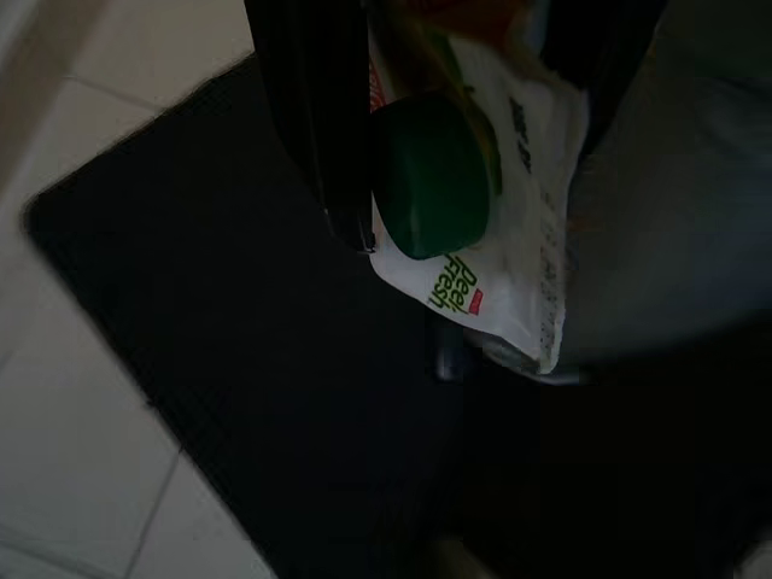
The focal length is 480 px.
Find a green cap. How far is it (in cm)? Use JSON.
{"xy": [437, 191], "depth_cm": 7.6}
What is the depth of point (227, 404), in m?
0.571
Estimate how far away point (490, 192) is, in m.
0.079
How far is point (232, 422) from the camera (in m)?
0.568
